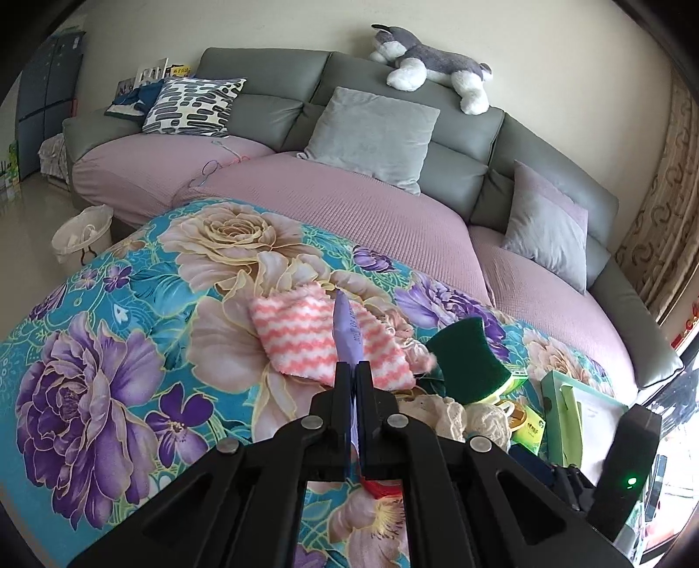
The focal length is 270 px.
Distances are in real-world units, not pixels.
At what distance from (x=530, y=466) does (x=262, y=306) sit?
0.295m

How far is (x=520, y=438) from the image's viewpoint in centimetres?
22.8

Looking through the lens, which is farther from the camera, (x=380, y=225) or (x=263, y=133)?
(x=263, y=133)

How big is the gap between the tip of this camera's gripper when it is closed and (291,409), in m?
0.123

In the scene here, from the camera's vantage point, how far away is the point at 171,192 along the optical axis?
0.534m

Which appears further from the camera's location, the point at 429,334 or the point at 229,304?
the point at 429,334

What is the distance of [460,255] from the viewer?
576 mm

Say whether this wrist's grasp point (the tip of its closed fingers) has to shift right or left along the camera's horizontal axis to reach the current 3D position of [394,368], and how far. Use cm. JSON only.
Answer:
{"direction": "right", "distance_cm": 4.4}

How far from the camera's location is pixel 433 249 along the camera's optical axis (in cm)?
53.9

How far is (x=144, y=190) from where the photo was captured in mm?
532

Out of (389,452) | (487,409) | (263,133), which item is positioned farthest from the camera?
(263,133)

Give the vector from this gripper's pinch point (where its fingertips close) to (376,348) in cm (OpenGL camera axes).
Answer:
(2.8, -1.2, -13.3)

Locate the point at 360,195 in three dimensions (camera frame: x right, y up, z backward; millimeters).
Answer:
(29, 252, -612)

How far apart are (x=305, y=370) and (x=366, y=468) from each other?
0.177 meters

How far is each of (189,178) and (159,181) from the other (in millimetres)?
99

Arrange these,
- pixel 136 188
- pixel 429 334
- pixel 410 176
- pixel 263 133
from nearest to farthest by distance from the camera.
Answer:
pixel 429 334 → pixel 136 188 → pixel 410 176 → pixel 263 133

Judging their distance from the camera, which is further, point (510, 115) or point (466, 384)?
point (510, 115)

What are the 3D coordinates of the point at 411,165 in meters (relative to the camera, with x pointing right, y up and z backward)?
(0.204, 0.434, -0.769)

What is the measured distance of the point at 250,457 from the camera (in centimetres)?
6.3

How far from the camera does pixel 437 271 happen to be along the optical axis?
487mm

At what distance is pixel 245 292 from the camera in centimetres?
29.4

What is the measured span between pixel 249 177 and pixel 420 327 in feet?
1.696

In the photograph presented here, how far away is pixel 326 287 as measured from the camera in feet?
1.137

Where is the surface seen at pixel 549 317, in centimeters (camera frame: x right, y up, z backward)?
(48.3, -4.1, -51.2)

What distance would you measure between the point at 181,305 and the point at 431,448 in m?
0.280

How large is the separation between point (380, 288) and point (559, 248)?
29.51 inches

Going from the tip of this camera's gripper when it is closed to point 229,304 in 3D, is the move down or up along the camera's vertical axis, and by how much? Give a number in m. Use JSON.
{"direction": "up", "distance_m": 0.030}
